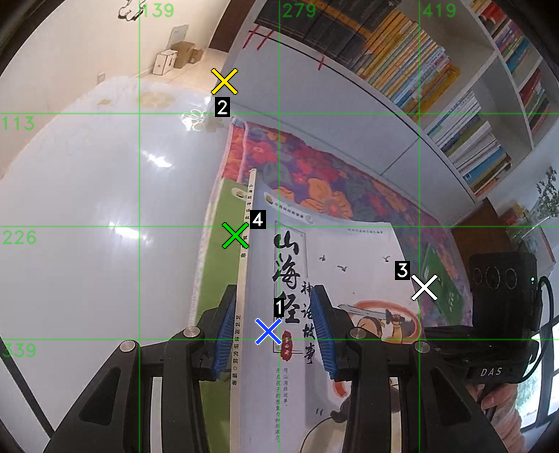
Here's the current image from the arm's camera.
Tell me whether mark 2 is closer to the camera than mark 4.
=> No.
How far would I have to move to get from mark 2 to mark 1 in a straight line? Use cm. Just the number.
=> 47.1
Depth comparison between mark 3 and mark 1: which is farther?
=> mark 3
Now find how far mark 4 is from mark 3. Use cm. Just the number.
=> 41.0
